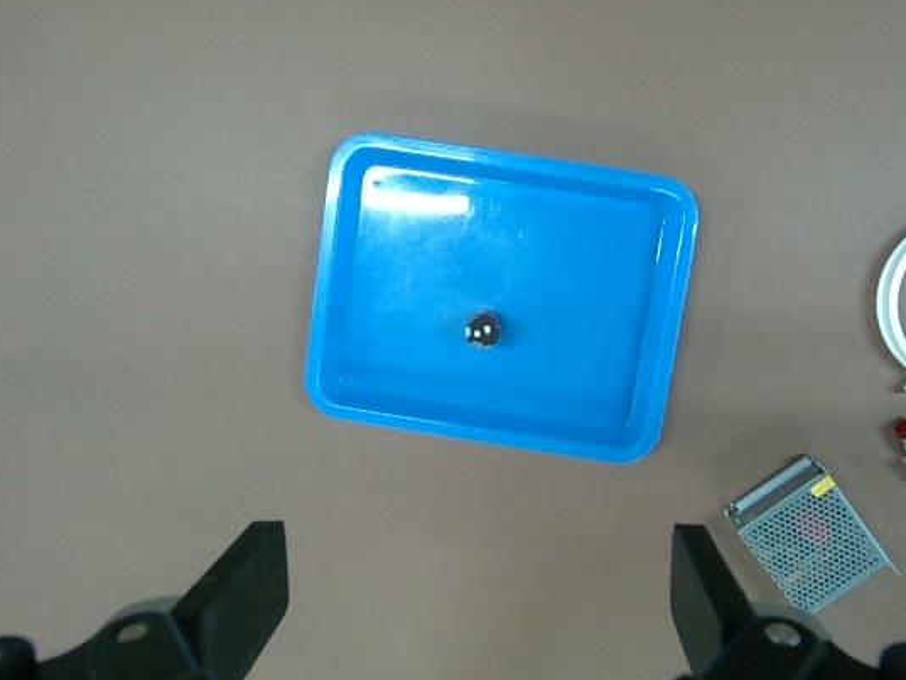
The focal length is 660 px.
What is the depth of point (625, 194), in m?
0.597
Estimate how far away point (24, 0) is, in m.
0.603
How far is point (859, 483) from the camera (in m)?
0.635
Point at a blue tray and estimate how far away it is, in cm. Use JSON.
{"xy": [338, 289], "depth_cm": 61.4}
